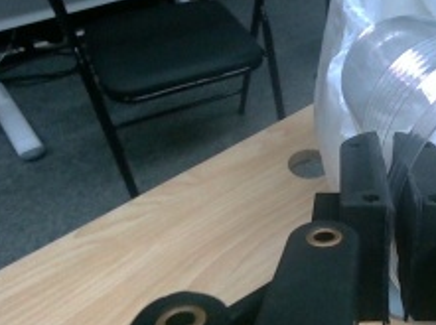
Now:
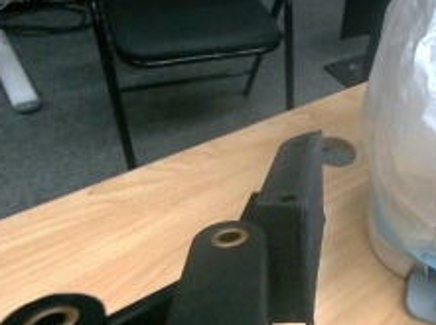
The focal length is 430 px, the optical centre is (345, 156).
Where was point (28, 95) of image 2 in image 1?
[32, 143]
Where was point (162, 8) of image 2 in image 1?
[144, 43]
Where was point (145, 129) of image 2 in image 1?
[146, 160]
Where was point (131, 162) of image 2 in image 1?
[134, 195]
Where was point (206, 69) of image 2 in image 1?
[199, 94]
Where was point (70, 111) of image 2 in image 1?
[73, 152]
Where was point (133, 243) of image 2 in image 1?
[119, 278]
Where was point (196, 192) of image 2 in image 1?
[177, 221]
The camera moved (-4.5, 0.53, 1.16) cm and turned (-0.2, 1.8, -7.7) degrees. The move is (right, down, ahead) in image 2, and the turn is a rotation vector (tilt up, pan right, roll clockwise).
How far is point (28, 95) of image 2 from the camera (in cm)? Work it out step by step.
In image 1: (32, 143)
Lens distortion: small
Without the rotation = (32, 143) rotated by (0.2, -1.8, 7.7) degrees = (16, 97)
Parallax in x = 16 - 28 = -12 px
Pixels from centre = 16 - 345 = -329 px
Depth = (focal length * move right - pixels from centre * move ahead) / parallax = (430 * (-4.5) - (-329) * 1.16) / (-12) = (-1935 - (-381.64)) / (-12) = -1553.36 / (-12) = 129.4 cm
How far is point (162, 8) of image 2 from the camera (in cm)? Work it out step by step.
In image 1: (144, 43)
Lens distortion: small
Without the rotation = (144, 43) rotated by (0.2, -1.8, 7.7) degrees = (145, 12)
Parallax in x = 145 - 162 = -17 px
Pixels from centre = 145 - 345 = -200 px
Depth = (focal length * move right - pixels from centre * move ahead) / parallax = (430 * (-4.5) - (-200) * 1.16) / (-17) = (-1935 - (-232)) / (-17) = -1703 / (-17) = 100.2 cm
